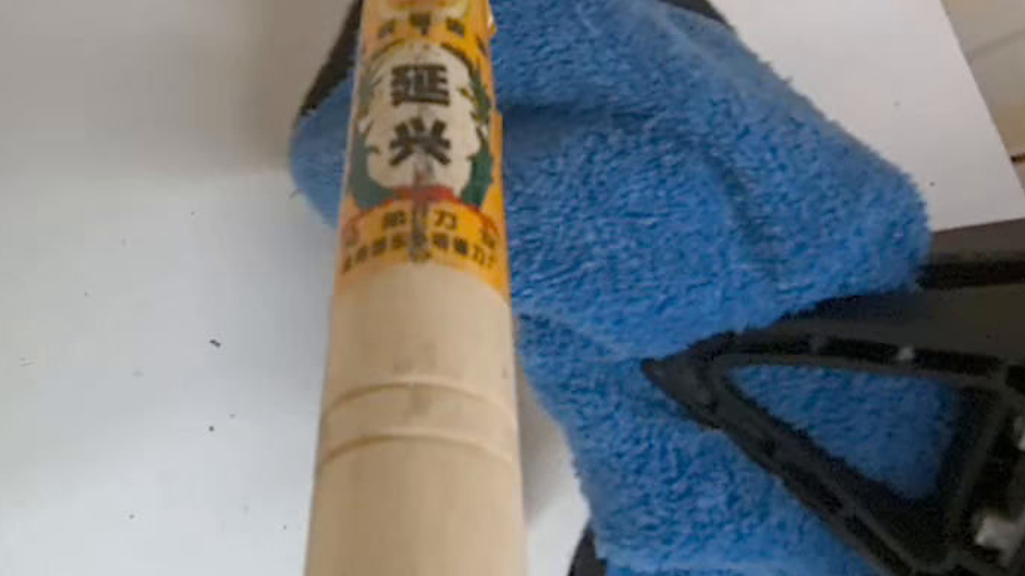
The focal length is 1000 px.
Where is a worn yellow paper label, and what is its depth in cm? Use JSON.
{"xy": [422, 202], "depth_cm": 13.3}
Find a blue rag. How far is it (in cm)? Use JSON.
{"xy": [699, 208], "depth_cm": 18.4}
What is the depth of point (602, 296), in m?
0.19
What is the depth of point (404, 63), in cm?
15.1
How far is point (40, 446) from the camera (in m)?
0.22
